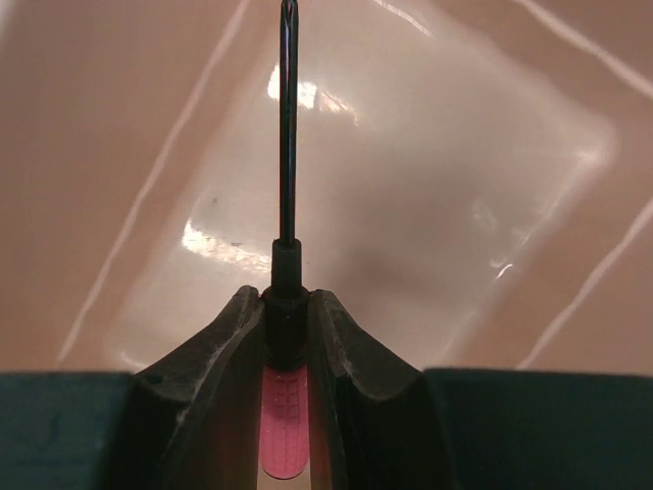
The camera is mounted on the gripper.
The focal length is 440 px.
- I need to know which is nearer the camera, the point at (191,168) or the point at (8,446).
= point at (8,446)
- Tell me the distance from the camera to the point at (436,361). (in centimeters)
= 24.3
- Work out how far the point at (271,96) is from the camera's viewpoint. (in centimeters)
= 20.8
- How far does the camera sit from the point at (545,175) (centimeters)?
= 22.1
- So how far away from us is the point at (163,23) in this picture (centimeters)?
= 14.7
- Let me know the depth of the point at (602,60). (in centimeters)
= 17.5
